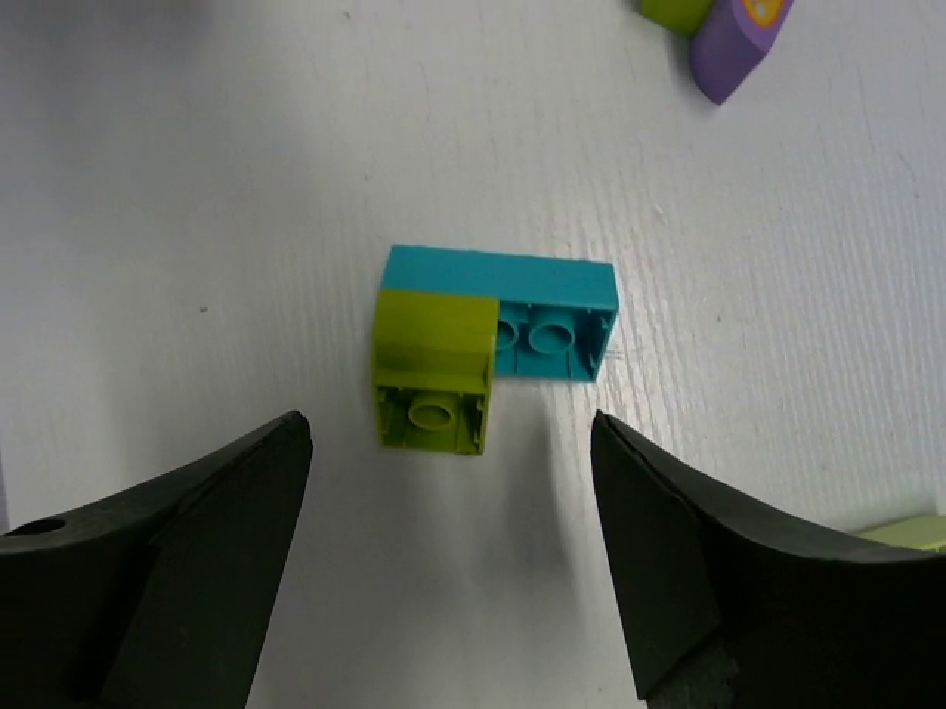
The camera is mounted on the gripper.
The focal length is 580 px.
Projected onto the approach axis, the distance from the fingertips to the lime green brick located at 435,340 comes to 1.7 cm.
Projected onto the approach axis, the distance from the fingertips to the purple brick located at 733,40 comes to 9.5 cm.
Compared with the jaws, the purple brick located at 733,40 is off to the right.
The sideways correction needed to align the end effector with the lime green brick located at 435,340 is 0.4 cm left.
